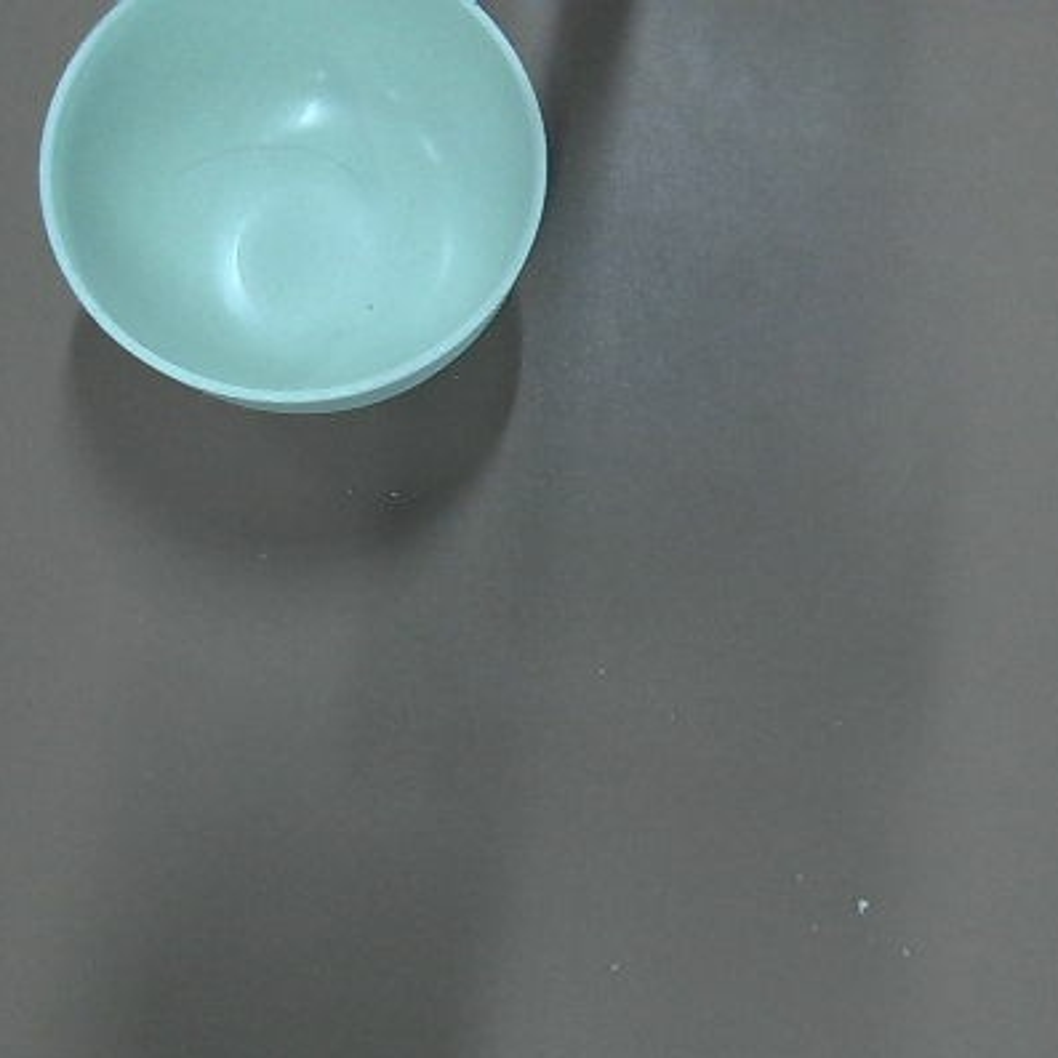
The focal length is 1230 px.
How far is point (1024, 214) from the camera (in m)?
0.39
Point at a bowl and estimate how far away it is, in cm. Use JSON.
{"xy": [291, 187], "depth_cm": 38.2}
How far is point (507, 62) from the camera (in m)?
0.33
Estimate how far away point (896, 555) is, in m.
0.37
